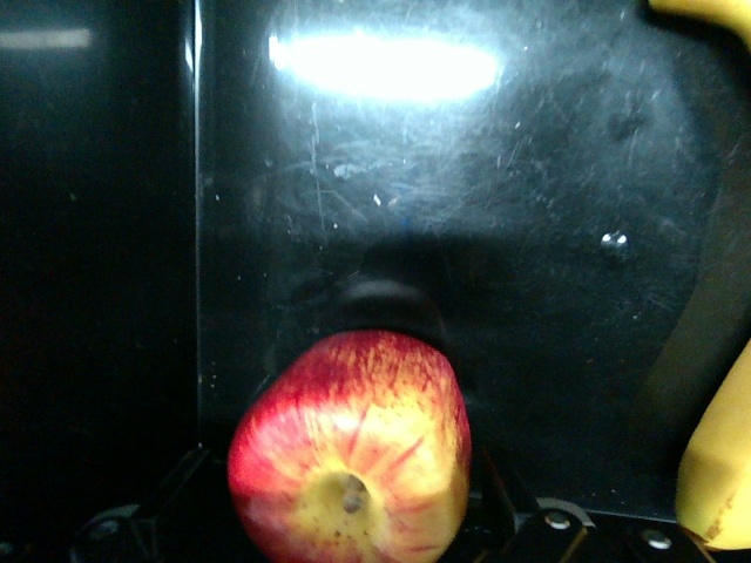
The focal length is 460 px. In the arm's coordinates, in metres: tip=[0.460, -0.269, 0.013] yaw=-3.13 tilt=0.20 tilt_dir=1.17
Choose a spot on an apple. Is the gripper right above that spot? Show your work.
Apple: pixel (352, 456)
Where the gripper would land: (356, 432)
Offset right in the picture ≈ 0.007 m
Offset up in the picture ≈ 0.032 m (as if seen from straight overhead; perspective puts the point's pixel below the landing spot)
Picture right, in the arm's axes = (cos(yaw), sin(yaw)) = (cos(-3.13), sin(-3.13)) = (-1.000, -0.012)
Picture up, in the arm's axes = (-sin(yaw), cos(yaw)) = (0.012, -1.000)
Move = offset right × picture right + offset up × picture up = 0.007 × (-1.000, -0.012) + 0.032 × (0.012, -1.000) = (-0.007, -0.032) m
Goal = tip + move = (0.460, -0.269) + (-0.007, -0.032) = (0.453, -0.301) m
Distance to move = √((-0.007)² + (-0.032)²) = 0.033 m
Lined up (within 0.02 m)? 0.033 ≥ 0.02, so no
